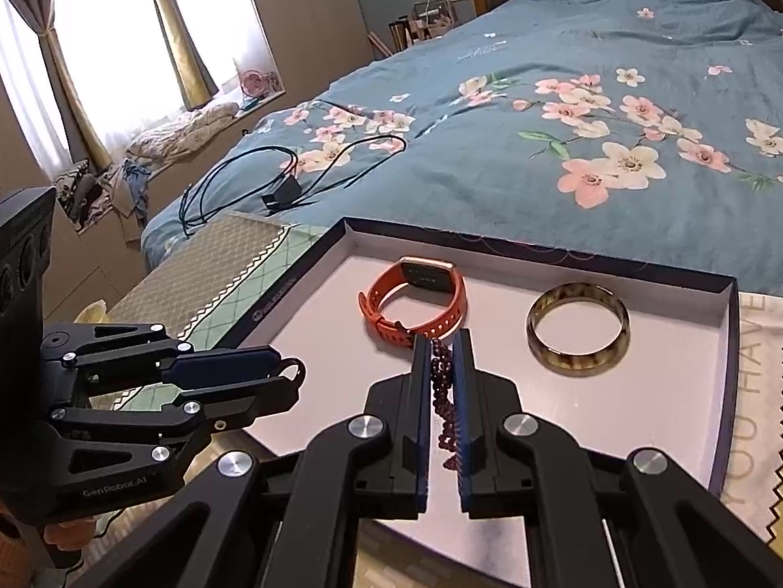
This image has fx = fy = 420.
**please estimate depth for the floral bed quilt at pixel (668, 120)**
604 millimeters from the camera.

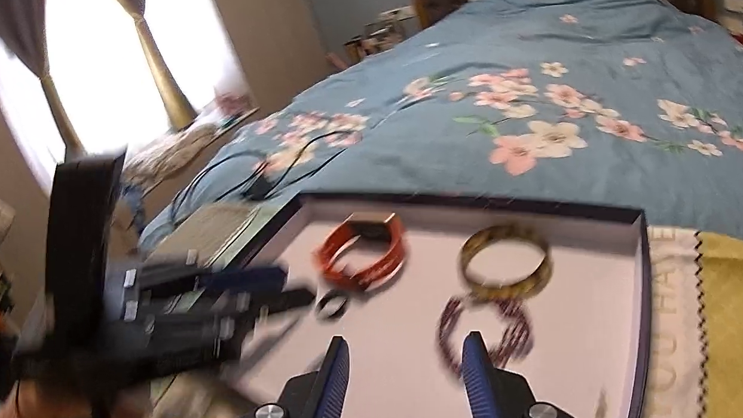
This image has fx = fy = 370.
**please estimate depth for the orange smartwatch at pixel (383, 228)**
281 millimeters from the camera.

